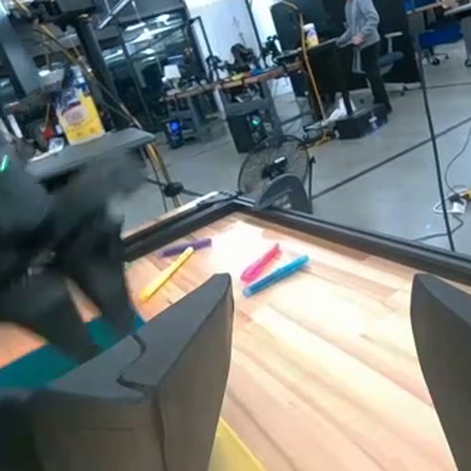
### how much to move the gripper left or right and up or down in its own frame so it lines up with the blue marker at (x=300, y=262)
Right: 1.2 centimeters / down: 19.0 centimeters.

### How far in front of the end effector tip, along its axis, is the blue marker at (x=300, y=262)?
Roughly 40.1 centimeters.

